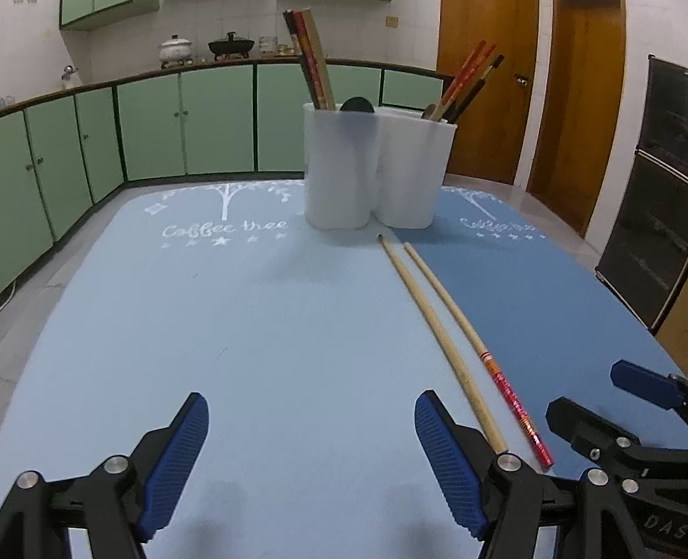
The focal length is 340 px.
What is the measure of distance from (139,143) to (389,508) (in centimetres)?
235.2

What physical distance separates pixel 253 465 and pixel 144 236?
0.273 meters

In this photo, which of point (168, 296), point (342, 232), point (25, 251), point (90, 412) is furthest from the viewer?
point (25, 251)

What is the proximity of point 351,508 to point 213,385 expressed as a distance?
10.0 centimetres

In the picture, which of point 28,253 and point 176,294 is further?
point 28,253

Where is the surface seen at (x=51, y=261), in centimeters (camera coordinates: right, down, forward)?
(-135.7, -11.8, 114.1)

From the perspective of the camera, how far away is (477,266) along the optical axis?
0.315 m

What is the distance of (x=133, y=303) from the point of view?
0.723 ft

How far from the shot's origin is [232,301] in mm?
234

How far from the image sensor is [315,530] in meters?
0.113

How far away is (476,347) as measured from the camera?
216 millimetres

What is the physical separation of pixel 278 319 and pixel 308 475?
11.1cm

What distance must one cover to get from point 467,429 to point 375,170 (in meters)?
0.280

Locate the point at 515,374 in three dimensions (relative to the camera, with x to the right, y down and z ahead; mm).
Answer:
(117, 61, 200)

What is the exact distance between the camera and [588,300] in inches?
11.47

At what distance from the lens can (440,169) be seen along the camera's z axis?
0.333 m

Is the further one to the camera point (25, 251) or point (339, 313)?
point (25, 251)

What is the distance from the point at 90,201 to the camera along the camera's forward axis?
1494 mm

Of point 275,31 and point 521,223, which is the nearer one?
point 521,223

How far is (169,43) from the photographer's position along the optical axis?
158.9cm

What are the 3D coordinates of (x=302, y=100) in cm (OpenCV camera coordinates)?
(-22.2, -105.8, 178.3)

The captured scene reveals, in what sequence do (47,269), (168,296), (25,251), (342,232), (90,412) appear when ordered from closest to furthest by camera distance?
(90,412)
(168,296)
(342,232)
(25,251)
(47,269)

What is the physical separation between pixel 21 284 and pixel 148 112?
1.295 meters
